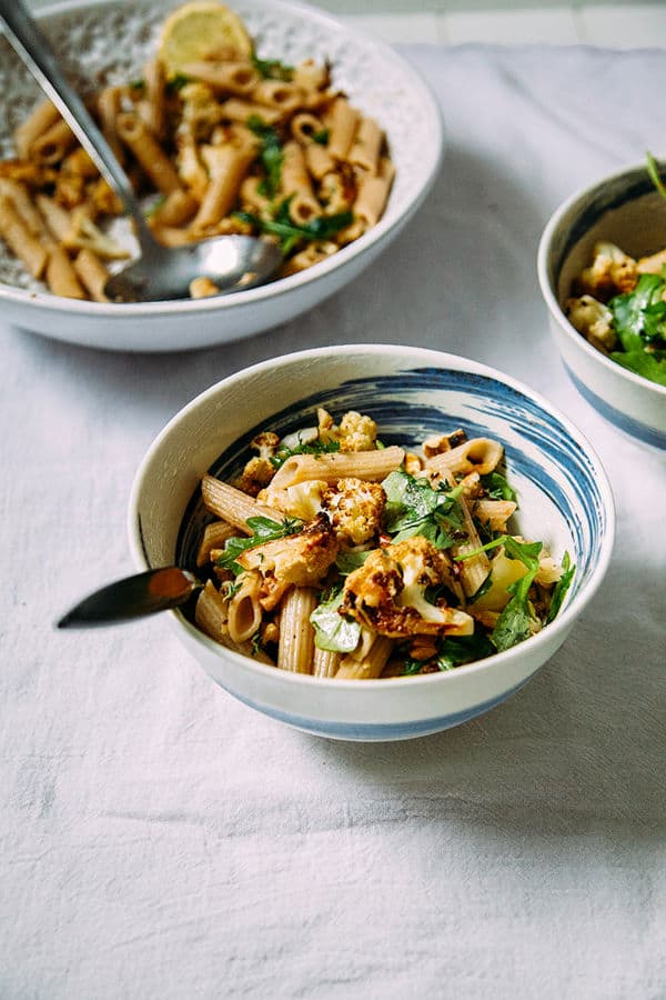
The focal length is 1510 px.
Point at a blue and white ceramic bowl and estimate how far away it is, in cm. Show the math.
Pixel: (399, 418)
Edges: (132, 491), (612, 538)
Apparent size = sqrt((612 - 132)^2 + (538 - 491)^2) = 482 px
Physical size ≈ 16.7 cm
Distance from the camera = focal length * physical size / apparent size = 1510 * 16.7 / 482 = 52.3 cm
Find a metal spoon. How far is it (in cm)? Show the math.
Pixel: (132, 598)
Edges: (56, 622), (197, 579)
Apparent size = sqrt((197 - 56)^2 + (622 - 579)^2) = 147 px
Physical size ≈ 4.5 cm
Distance from the camera = focal length * physical size / apparent size = 1510 * 4.5 / 147 = 46.2 cm
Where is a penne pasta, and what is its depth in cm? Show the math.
Pixel: (296, 630)
Edges: (294, 672), (300, 587)
Apparent size = sqrt((300 - 294)^2 + (672 - 587)^2) = 85 px
Physical size ≈ 2.8 cm
Distance from the camera = focal length * physical size / apparent size = 1510 * 2.8 / 85 = 49.7 cm
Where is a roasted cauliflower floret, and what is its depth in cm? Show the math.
Pixel: (403, 592)
Edges: (346, 578), (473, 620)
Apparent size = sqrt((473 - 346)^2 + (620 - 578)^2) = 134 px
Physical size ≈ 4.2 cm
Distance from the camera = focal length * physical size / apparent size = 1510 * 4.2 / 134 = 47.3 cm
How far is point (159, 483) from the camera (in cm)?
51.2
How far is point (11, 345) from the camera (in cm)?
66.8
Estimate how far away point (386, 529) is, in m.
0.509
